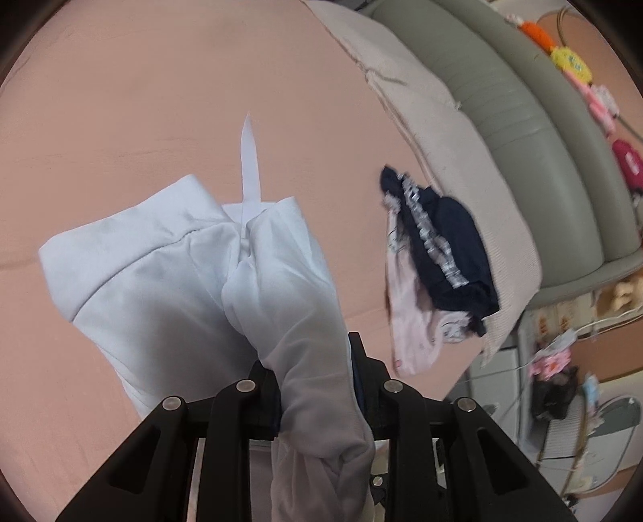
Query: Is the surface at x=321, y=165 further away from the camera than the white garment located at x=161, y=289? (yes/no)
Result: yes
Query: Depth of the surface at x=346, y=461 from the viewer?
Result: approx. 0.069 metres
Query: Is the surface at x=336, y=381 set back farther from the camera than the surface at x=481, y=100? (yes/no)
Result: no
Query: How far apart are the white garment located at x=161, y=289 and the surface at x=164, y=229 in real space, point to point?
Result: approx. 0.047 metres
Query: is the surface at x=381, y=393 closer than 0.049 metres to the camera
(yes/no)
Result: no
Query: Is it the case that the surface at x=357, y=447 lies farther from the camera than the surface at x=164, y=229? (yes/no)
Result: no
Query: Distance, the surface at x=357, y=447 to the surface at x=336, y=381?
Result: approx. 0.026 metres
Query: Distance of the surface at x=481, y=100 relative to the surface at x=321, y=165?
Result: approx. 0.820 metres
